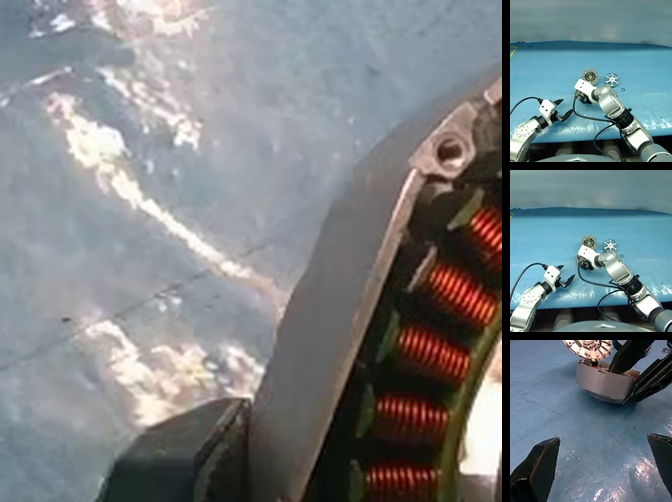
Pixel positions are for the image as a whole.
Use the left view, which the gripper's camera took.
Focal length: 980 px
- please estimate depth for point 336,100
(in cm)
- The camera is 14.9 cm from point 336,100.
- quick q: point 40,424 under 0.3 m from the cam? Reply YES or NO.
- YES
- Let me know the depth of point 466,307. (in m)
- Around 0.092 m.
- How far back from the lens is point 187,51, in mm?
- About 151 mm.
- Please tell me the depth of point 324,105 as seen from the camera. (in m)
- Roughly 0.149 m from the viewpoint.
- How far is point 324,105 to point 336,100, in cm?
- That's roughly 0.2 cm.
